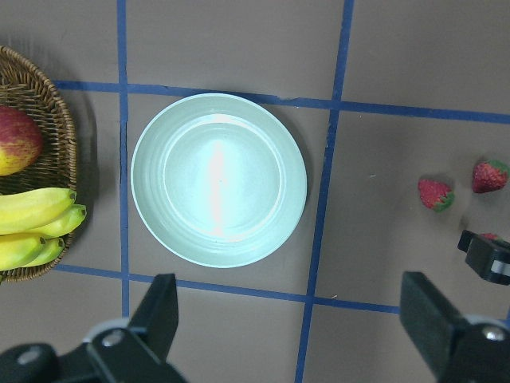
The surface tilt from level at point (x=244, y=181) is 1°.
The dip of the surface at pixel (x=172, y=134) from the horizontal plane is 22°.
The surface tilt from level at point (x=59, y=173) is 33°.
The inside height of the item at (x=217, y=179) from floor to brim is 0.018 m.
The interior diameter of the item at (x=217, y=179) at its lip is 0.188 m.
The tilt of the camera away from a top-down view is 17°.
